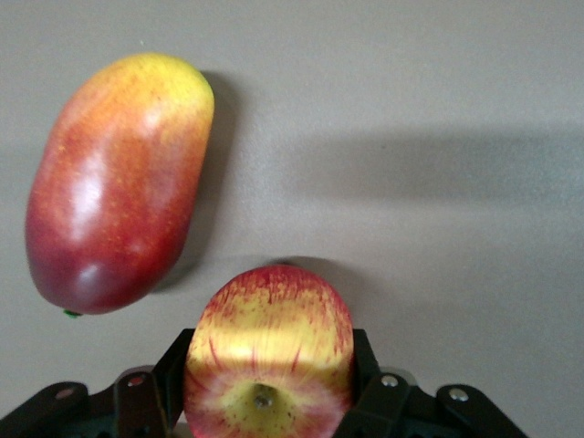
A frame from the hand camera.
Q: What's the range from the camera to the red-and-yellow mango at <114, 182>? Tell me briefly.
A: Roughly 128 millimeters from the viewpoint.
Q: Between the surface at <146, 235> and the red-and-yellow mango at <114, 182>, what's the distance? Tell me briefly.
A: Roughly 24 millimeters.
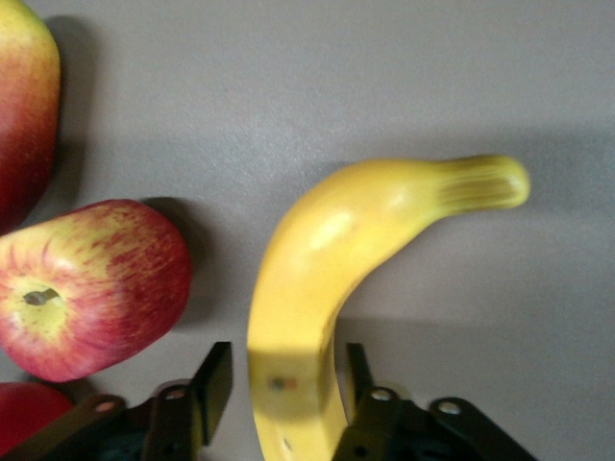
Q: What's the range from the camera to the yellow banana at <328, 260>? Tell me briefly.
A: Roughly 126 millimeters from the viewpoint.
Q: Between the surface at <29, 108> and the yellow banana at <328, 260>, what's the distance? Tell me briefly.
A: Roughly 146 millimeters.
